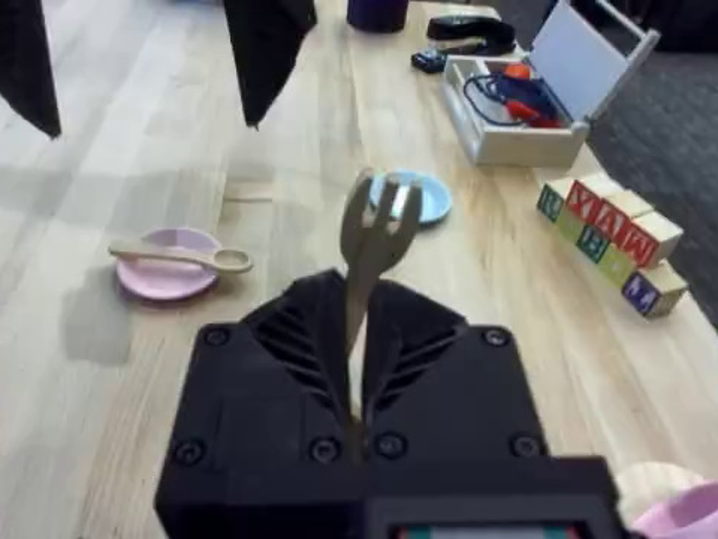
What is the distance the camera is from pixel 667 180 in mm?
2169

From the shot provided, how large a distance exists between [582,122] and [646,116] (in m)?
2.361

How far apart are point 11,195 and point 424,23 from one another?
0.657 m

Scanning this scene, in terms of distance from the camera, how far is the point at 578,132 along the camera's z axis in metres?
0.569

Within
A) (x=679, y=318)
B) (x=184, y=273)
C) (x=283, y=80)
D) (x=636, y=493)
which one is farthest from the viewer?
(x=679, y=318)

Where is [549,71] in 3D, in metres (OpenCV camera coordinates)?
(0.223, -0.233, 0.642)

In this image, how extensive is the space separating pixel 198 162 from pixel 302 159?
0.104m

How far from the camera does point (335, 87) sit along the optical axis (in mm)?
679

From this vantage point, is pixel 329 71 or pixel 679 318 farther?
pixel 329 71

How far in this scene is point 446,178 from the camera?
0.560m

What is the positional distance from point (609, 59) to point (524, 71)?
126 mm

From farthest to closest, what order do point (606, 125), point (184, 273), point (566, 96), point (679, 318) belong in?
point (606, 125) → point (566, 96) → point (679, 318) → point (184, 273)

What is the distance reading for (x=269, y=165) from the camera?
54.3 cm

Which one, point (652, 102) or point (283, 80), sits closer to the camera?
point (283, 80)

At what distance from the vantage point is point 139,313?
39.4 centimetres

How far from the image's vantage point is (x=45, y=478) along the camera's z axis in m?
0.303

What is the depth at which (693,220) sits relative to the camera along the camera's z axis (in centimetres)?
199.3

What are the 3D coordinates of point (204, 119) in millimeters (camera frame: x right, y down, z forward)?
(-169, -165, 593)

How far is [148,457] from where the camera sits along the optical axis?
0.318m

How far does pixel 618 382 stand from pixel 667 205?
1.935m

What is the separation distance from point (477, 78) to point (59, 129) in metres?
0.494

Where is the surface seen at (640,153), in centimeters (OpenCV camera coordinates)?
(118.0, -48.7, 230.3)

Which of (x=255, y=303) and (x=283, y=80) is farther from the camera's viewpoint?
(x=255, y=303)
